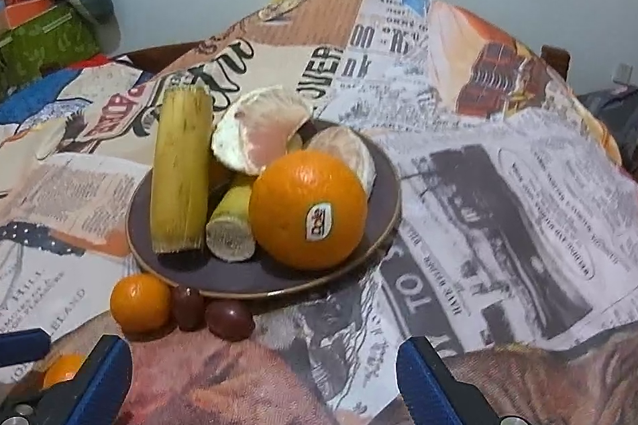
Edge to edge, the big stickered orange located at (308, 204) spans 62 mm.
Given the big stickered orange located at (308, 204) and the dark plate, the farther one from the lens is the dark plate.
The vector from the big stickered orange located at (308, 204) to the dark plate located at (260, 276) has a length of 61 mm.
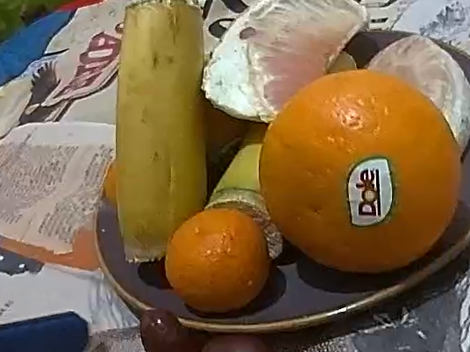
Given the big stickered orange located at (359, 160) and the peeled citrus segment located at (426, 66), the farther one from the lens is the peeled citrus segment.
The vector from the dark plate located at (305, 295) to the banana located at (159, 152) has a length of 75 mm.
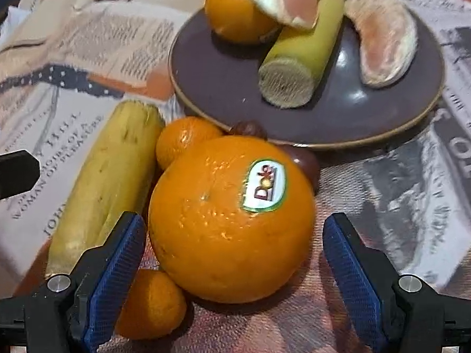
Given the big stickered orange located at (231, 212) and the peeled pomelo segment located at (386, 28), the farther one from the lens is the peeled pomelo segment.
The vector from the big stickered orange located at (231, 212) to the dark plate located at (213, 74) has a length of 138 mm.
